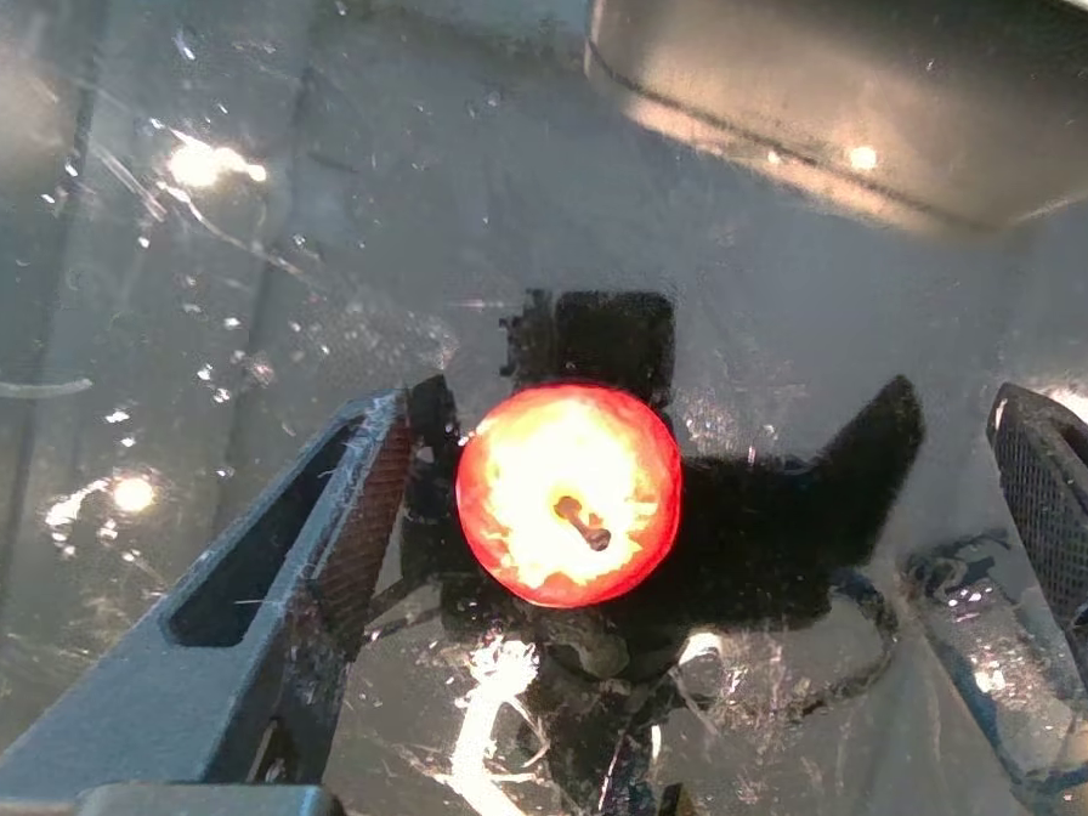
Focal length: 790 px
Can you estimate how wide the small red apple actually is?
My estimate is 32 millimeters.
